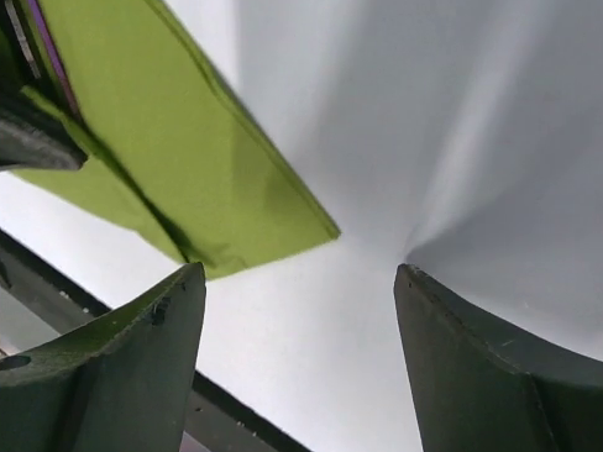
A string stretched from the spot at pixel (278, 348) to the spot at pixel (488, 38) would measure 184 millimeters.
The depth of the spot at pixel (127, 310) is 105 millimeters.
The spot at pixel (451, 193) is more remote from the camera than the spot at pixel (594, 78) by 35 millimeters.
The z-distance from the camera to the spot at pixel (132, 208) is 224 millimeters.
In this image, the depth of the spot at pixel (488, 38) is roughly 93 millimeters.
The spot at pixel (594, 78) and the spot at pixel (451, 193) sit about 43 millimeters from each other.
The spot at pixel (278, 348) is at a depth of 242 millimeters.
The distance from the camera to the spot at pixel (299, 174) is 151 millimeters.
